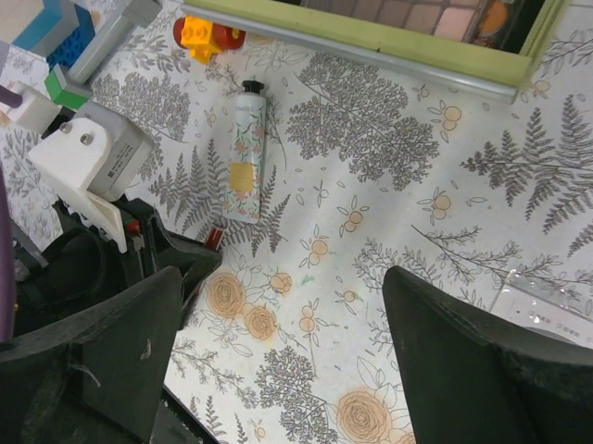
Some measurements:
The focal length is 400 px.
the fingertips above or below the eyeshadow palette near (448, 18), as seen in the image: below
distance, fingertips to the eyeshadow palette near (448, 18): 19.0 centimetres
